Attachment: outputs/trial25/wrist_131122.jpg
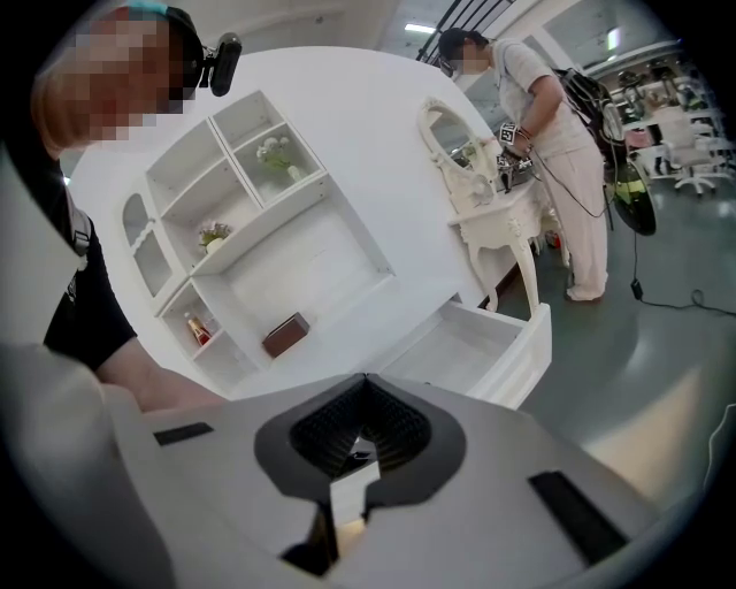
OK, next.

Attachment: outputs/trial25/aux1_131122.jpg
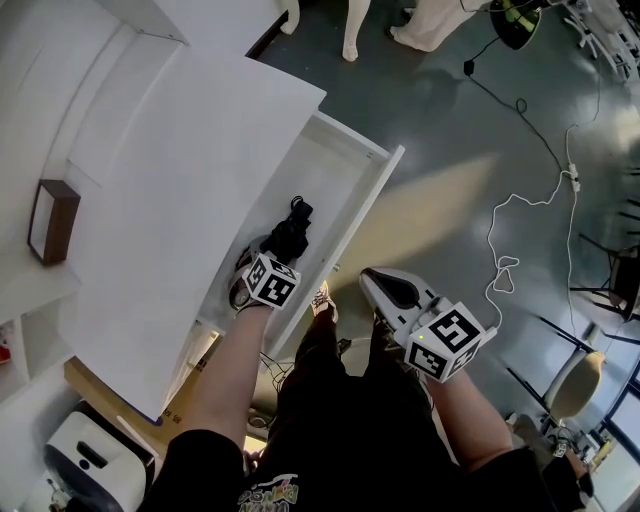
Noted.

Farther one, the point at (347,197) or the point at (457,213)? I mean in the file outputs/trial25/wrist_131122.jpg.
the point at (457,213)
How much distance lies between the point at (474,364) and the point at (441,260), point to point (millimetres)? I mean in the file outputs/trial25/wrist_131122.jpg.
856mm
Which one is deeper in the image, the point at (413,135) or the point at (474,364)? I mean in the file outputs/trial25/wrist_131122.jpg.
the point at (413,135)
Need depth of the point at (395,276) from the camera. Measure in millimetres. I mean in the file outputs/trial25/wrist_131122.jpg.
747mm
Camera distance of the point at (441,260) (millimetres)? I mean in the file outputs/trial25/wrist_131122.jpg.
1061mm
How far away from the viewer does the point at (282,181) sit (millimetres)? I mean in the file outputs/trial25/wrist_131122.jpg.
751mm
